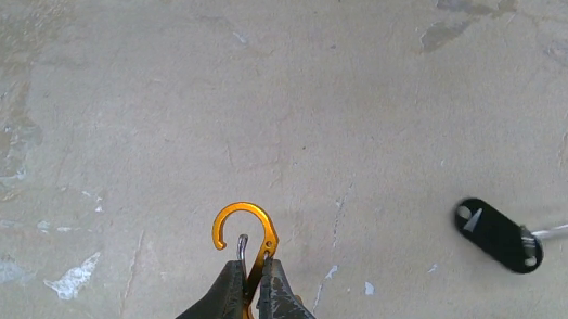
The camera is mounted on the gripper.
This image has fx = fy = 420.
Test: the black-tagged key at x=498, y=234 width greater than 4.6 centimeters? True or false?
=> false
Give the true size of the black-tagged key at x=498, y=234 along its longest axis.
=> About 5.6 centimeters.
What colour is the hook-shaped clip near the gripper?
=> The clip is a golden orange.
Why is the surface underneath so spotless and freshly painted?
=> It isn't spotless; the grey surface is worn, with pale chips, scuffs and stains.
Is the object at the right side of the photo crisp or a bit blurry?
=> A bit blurry
